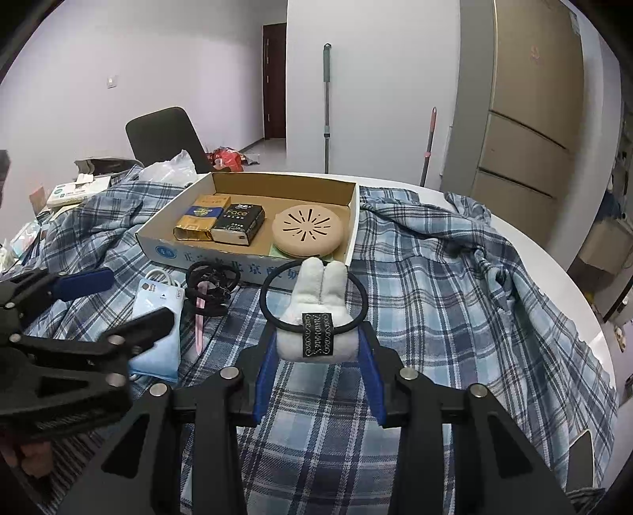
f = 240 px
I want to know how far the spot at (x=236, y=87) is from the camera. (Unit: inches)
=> 100.1 in
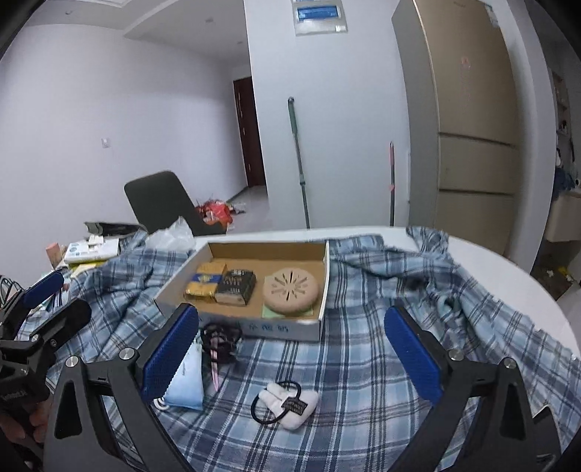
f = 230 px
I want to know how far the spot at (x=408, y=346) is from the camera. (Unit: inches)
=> 3.1 in
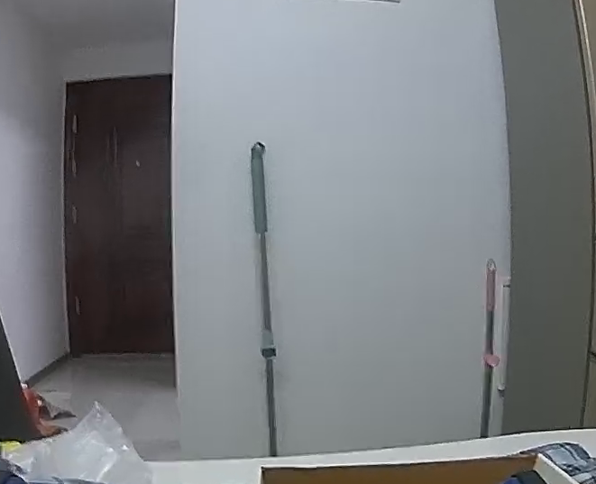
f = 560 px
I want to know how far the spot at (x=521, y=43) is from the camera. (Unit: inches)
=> 54.2 in
